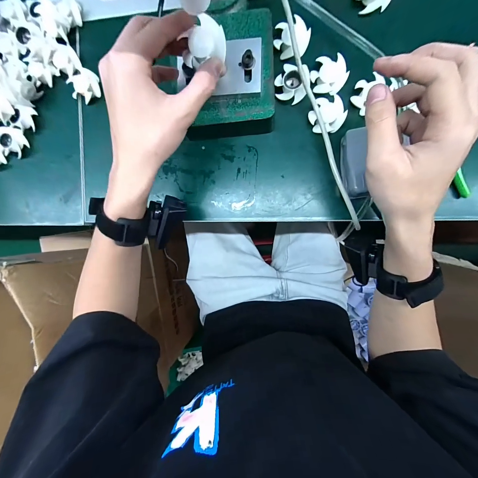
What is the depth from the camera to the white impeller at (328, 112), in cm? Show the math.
Edge pixels: (308, 114), (347, 114)
True span across the view ≈ 5.2 cm
Span in pixels = 347 - 308 = 39 px
Focal length ≈ 230 px
Distance = focal length × true span / span in pixels = 230 × 5.2 / 39 = 30.7 cm
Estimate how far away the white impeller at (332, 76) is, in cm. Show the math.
Edge pixels: (337, 52), (337, 93)
True span across the view ≈ 5.1 cm
Span in pixels = 93 - 52 = 41 px
Distance = focal length × true span / span in pixels = 230 × 5.1 / 41 = 28.6 cm
